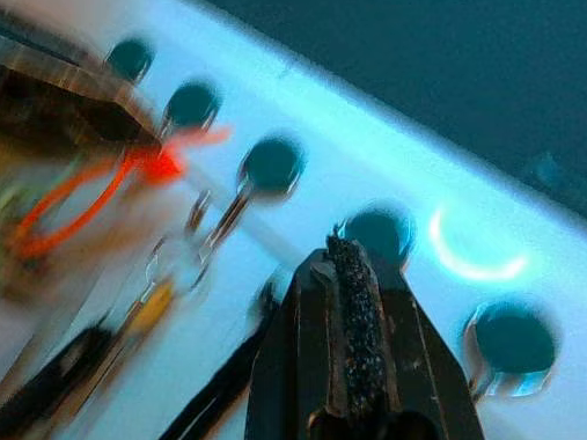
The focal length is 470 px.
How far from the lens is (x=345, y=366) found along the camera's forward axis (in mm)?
72

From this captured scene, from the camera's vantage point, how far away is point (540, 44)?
16.1cm

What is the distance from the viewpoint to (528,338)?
0.129m

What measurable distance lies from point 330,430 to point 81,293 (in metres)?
0.130

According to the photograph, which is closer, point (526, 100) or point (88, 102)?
point (88, 102)

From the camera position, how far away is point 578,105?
151 mm

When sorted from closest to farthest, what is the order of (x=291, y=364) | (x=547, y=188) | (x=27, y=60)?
(x=291, y=364), (x=27, y=60), (x=547, y=188)

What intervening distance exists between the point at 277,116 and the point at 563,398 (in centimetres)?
12.7

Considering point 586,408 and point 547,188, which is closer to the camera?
point 586,408

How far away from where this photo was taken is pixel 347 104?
0.565 feet

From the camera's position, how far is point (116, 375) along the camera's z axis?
0.508 ft

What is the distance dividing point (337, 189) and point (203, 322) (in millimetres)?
63

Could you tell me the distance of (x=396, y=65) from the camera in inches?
6.82

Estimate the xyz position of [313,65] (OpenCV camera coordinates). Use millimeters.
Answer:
(8, -61, 182)

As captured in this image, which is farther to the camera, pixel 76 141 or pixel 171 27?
pixel 171 27

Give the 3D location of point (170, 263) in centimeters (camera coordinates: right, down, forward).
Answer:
(-4.3, 1.5, 16.6)

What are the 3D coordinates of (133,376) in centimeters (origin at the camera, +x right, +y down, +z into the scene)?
(-5.2, 5.1, 15.3)

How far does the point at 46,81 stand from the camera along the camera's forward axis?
99 mm

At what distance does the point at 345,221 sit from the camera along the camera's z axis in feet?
0.512

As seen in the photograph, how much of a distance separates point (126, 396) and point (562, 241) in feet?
0.466

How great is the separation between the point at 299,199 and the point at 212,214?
0.032m

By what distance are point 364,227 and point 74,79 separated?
9.4cm

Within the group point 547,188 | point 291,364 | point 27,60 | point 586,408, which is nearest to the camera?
point 291,364
